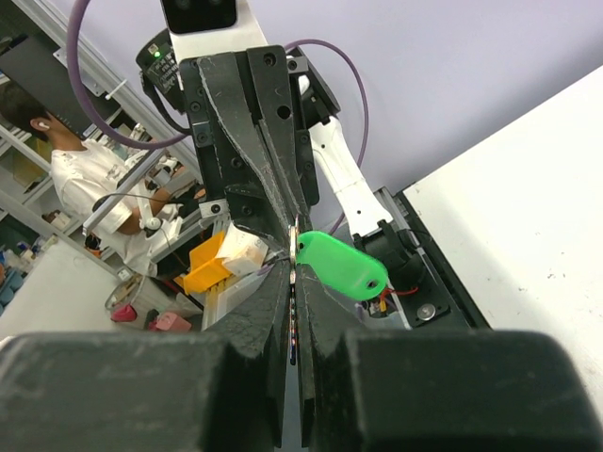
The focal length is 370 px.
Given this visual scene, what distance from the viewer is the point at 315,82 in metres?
0.566

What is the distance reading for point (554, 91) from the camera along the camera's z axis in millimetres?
792

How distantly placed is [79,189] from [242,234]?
0.801 m

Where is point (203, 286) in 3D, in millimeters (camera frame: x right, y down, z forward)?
(-278, 181, 1079)

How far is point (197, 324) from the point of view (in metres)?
2.465

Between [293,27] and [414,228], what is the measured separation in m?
0.451

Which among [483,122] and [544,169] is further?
[483,122]

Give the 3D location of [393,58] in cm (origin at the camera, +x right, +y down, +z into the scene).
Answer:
(18.6, -33.0, 73.3)

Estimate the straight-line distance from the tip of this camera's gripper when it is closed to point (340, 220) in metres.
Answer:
0.747

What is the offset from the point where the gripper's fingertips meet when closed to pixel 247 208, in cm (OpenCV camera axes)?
(-2.8, -2.8, 7.1)

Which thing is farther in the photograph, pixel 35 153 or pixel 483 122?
pixel 35 153

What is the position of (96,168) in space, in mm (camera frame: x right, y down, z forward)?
(-841, -235, 1525)

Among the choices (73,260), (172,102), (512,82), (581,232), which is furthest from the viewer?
(73,260)

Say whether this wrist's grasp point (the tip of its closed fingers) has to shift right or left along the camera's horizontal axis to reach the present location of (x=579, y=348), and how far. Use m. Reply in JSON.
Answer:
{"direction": "right", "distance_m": 0.344}

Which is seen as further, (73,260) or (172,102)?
(73,260)

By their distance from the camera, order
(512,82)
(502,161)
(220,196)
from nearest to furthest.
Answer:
1. (220,196)
2. (502,161)
3. (512,82)

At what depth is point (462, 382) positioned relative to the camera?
0.101 feet

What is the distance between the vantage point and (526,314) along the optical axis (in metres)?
0.510

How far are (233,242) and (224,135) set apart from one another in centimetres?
81.3

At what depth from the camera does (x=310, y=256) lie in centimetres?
16.6

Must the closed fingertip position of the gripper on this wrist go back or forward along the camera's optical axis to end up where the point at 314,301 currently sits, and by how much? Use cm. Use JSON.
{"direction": "back", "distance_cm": 5.0}

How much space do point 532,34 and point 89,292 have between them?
2.794 meters

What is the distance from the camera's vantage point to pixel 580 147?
2.060ft

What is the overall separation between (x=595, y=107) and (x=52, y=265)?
288.5 cm

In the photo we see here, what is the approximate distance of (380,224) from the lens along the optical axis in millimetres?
578

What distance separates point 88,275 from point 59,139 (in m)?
1.511

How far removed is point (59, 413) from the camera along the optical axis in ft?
0.095
